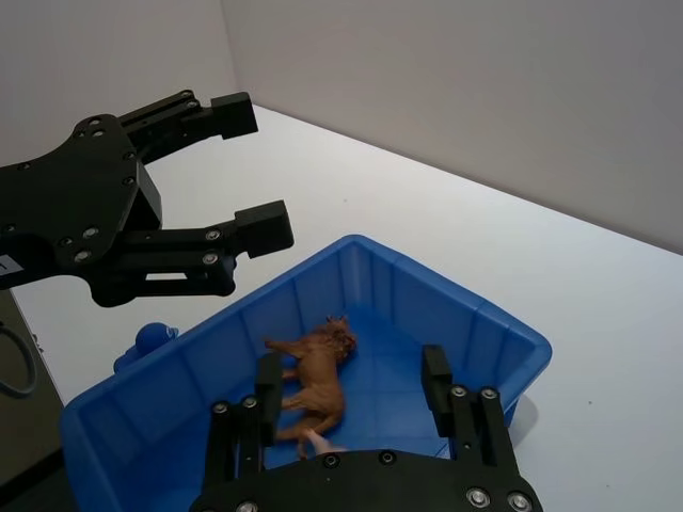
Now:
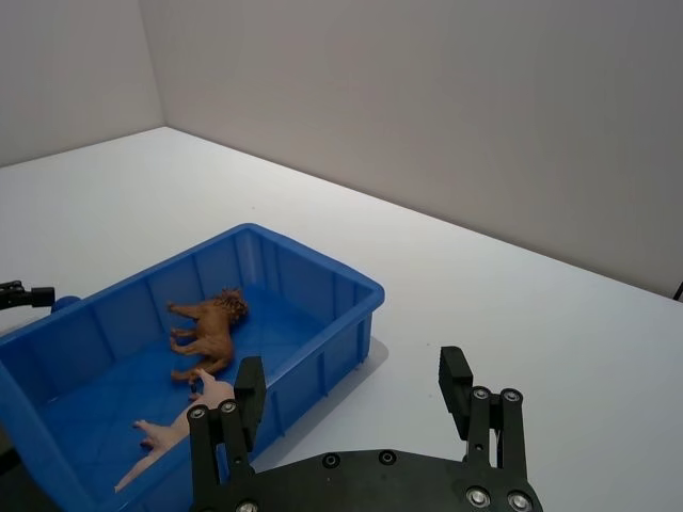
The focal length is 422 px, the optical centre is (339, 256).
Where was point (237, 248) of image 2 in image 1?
[341, 265]
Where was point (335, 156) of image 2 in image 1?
[441, 137]
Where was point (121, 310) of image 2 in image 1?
[212, 350]
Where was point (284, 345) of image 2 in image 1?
[403, 393]
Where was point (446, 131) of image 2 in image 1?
[601, 109]
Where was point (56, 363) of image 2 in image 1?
[142, 414]
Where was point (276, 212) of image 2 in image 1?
[374, 207]
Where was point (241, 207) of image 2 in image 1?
[333, 200]
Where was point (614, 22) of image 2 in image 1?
out of view
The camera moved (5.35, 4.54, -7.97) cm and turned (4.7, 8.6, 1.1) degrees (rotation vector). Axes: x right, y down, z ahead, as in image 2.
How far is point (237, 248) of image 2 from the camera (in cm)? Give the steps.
Match in image 1: (341, 265)
Lens distortion: small
Without the rotation = (341, 265) rotated by (-4.7, -8.6, -1.1) degrees = (278, 301)
Disparity in y = 301 − 248 = 53 px
Pixels from centre = 301 − 256 = 45 px
Depth = (focal length × move down − pixels from centre × move ahead) ÷ disparity = (422 × 4.54 − 45 × (-7.97)) ÷ 53 = (1915.88 − (-358.65)) ÷ 53 = 2274.53 ÷ 53 = 42.9 cm
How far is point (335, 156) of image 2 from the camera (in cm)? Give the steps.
Match in image 1: (441, 137)
Lens distortion: small
Without the rotation = (441, 137) rotated by (-4.7, -8.6, -1.1) degrees = (373, 175)
Disparity in x = 373 − 335 = 38 px
Pixels from centre = 373 − 339 = 34 px
Depth = (focal length × move right − pixels from centre × move ahead) ÷ disparity = (422 × 5.35 − 34 × (-7.97)) ÷ 38 = (2257.7 − (-270.98)) ÷ 38 = 2528.68 ÷ 38 = 66.5 cm
